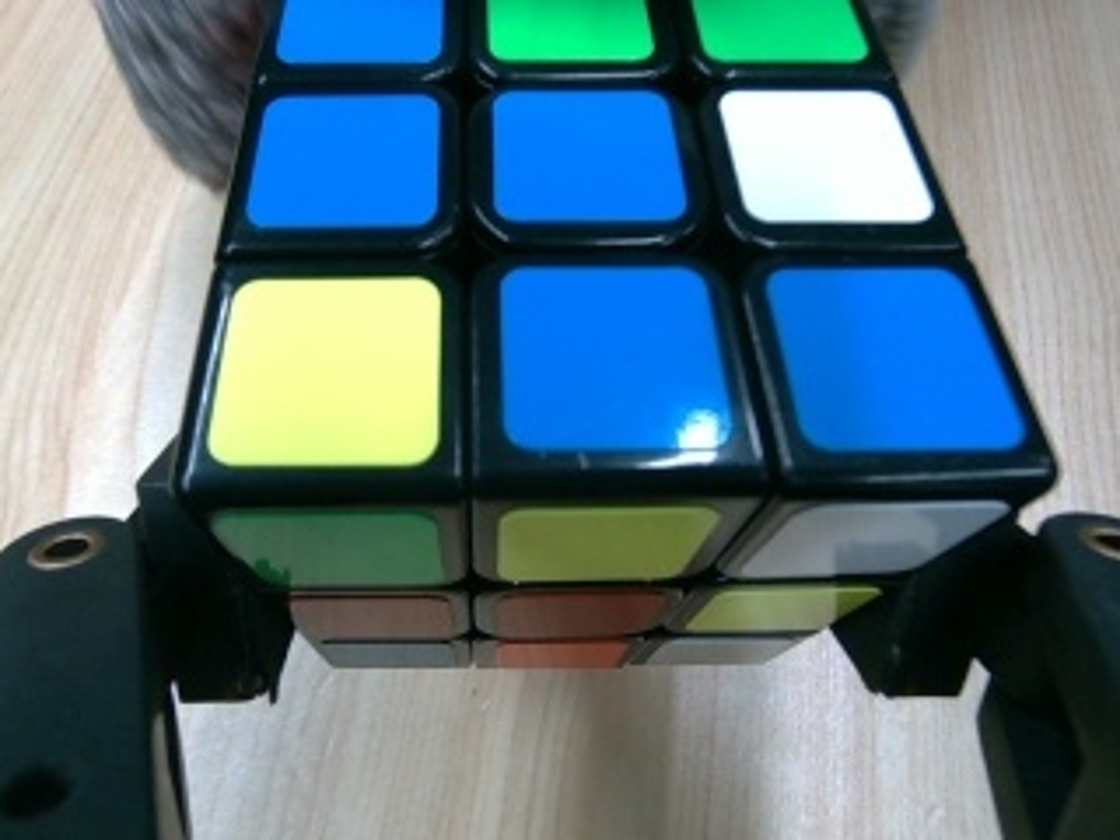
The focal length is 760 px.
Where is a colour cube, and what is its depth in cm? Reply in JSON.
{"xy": [610, 411], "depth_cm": 6.2}
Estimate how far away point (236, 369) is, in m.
0.065
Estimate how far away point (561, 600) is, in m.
0.081
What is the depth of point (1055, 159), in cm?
18.5
